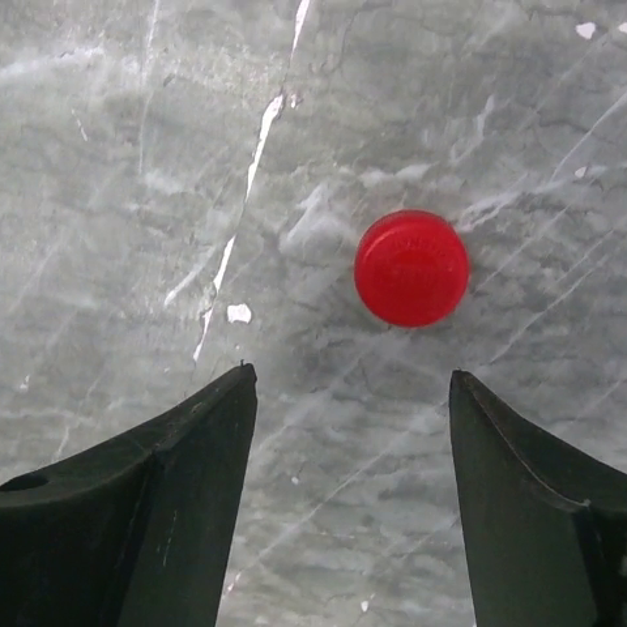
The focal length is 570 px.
> check: width of the red cap < 5 cm?
a) No
b) Yes
b) Yes
> please estimate depth for the red cap
a) 27.3 cm
b) 15.4 cm
b) 15.4 cm
